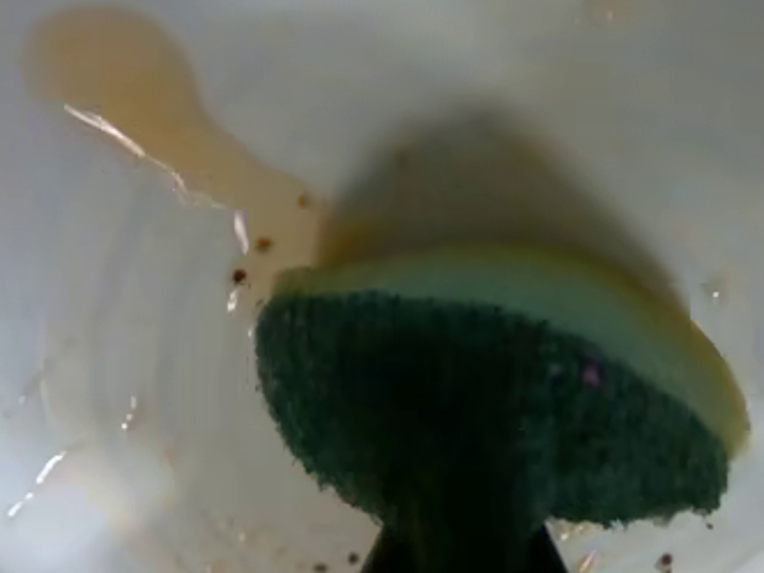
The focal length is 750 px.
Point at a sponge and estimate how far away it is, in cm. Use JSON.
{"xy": [498, 394], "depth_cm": 7.6}
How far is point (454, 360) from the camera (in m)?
0.075
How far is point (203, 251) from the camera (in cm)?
7.6
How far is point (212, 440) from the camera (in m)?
0.087
